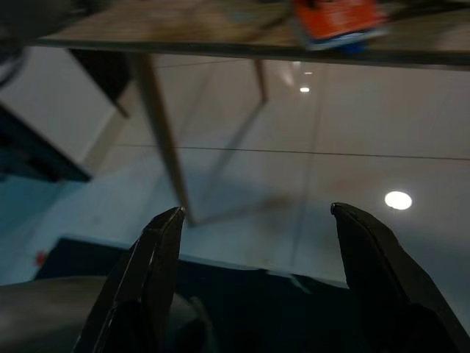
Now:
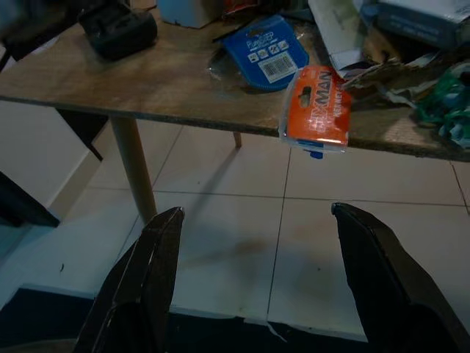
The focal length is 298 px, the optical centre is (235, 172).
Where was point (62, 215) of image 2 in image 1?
[93, 171]
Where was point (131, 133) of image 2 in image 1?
[149, 80]
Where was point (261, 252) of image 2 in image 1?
[286, 208]
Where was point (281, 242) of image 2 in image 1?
[307, 198]
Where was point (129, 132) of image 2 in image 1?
[147, 78]
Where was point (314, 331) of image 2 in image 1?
[339, 284]
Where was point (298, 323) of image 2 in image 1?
[322, 277]
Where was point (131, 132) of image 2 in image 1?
[149, 78]
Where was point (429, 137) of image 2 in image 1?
out of view
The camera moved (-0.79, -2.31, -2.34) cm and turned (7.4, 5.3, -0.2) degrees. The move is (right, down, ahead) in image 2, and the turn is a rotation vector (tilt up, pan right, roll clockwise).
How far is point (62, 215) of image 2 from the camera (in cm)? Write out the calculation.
Same point in image 1: (93, 171)
Lens distortion: small
Corrected for the turn = (93, 171) rotated by (-7.4, -5.3, 0.2) degrees = (56, 210)
Shift in x = 56 - 62 = -6 px, too small to triangulate
Depth by eye ≈ 122.9 cm
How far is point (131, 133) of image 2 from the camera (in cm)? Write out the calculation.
Same point in image 1: (149, 80)
Lens distortion: small
Corrected for the turn = (149, 80) rotated by (-7.4, -5.3, 0.2) degrees = (122, 118)
Shift in y = 118 - 133 = -15 px
Pixels from centre = 118 - 172 = -54 px
Depth = (focal length · move down - pixels from centre · move ahead) / shift = (298 · (-2.31) - (-54) · (-2.34)) / (-15) = (-688.38 - 126.36) / (-15) = -814.74 / (-15) = 54.3 cm
